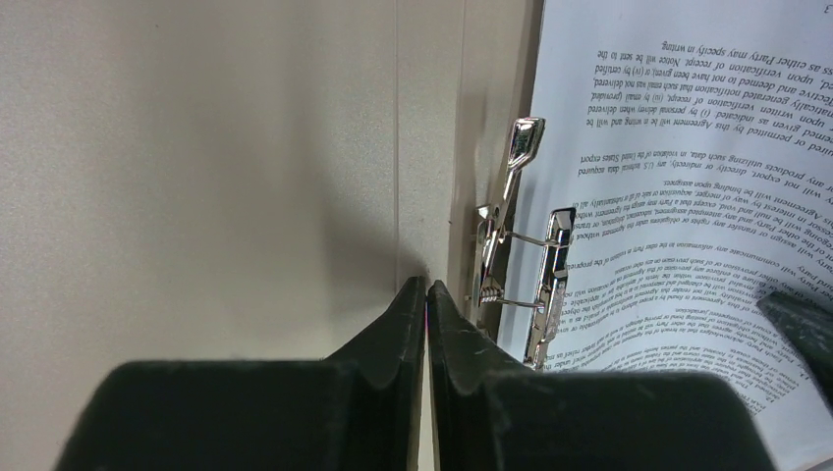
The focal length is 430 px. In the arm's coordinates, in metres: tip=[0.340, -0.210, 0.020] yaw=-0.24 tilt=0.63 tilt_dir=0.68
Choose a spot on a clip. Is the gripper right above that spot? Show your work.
Clip: at (556, 244)
Going straight down, the gripper lands at: (422, 289)
Offset right in the image ≈ 0.049 m
Offset up in the image ≈ 0.013 m
Image right, in the arm's axes = (cos(yaw), sin(yaw)) = (cos(-0.24), sin(-0.24)) = (0.971, -0.238)
Image up, in the arm's axes = (-sin(yaw), cos(yaw)) = (0.238, 0.971)
Move = offset right × image right + offset up × image up = 0.049 × (0.971, -0.238) + 0.013 × (0.238, 0.971) = (0.051, 0.001) m
Goal = tip + move = (0.340, -0.210) + (0.051, 0.001) = (0.391, -0.209) m
Distance to move = √(0.051² + 0.001²) = 0.051 m
Lined up (within 0.02 m)? 0.051 ≥ 0.02, so no
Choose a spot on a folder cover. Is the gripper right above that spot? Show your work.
Folder cover: at (246, 146)
Going straight down, the gripper lands at: (422, 289)
Offset right in the image ≈ -0.050 m
Offset up in the image ≈ 0.055 m
Image right, in the arm's axes = (cos(yaw), sin(yaw)) = (cos(-0.24), sin(-0.24)) = (0.971, -0.238)
Image up, in the arm's axes = (-sin(yaw), cos(yaw)) = (0.238, 0.971)
Move = offset right × image right + offset up × image up = -0.050 × (0.971, -0.238) + 0.055 × (0.238, 0.971) = (-0.035, 0.065) m
Goal = tip + move = (0.340, -0.210) + (-0.035, 0.065) = (0.305, -0.145) m
Distance to move = √((-0.035)² + 0.065²) = 0.074 m
Lined up (within 0.02 m)? 0.074 ≥ 0.02, so no
